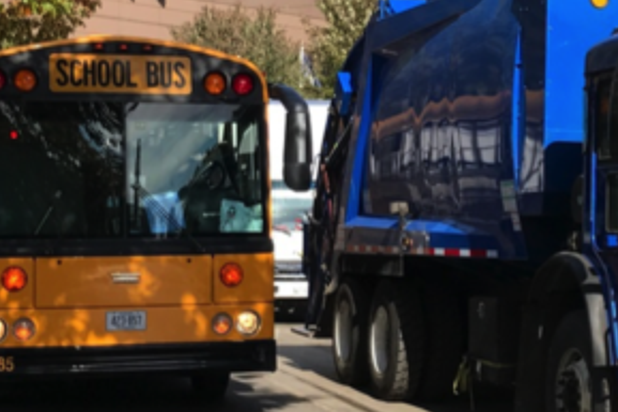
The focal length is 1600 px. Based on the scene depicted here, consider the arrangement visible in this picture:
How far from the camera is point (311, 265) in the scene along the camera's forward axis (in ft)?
55.5

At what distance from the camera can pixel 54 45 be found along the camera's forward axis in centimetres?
1234

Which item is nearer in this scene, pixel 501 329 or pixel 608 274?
pixel 608 274

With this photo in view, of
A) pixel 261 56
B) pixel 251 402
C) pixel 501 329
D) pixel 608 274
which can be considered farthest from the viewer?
pixel 261 56

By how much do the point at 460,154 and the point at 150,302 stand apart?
8.51 ft

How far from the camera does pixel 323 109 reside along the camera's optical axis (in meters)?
21.9

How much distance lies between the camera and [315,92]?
62.0 m

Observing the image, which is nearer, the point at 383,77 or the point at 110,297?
the point at 110,297

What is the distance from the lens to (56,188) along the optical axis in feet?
40.4

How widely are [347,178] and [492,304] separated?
391 cm

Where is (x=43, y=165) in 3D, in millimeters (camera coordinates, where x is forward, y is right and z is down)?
(12310, -2015, -314)

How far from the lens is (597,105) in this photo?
9.28 meters

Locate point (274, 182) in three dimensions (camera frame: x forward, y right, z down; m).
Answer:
(23.56, -0.50, -0.35)

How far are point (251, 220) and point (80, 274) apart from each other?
139cm

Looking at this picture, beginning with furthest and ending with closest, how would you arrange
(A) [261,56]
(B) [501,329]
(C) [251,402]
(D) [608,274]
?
(A) [261,56], (C) [251,402], (B) [501,329], (D) [608,274]

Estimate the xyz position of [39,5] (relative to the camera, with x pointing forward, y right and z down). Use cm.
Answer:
(2247, -376, -282)

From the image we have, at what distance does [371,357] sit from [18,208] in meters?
3.80

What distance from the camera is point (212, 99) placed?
41.3 ft

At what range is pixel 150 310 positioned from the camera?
12.2 m

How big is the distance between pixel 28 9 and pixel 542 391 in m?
14.2

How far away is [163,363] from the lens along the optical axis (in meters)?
12.2

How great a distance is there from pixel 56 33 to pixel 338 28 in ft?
100

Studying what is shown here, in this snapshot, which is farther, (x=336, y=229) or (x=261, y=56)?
(x=261, y=56)
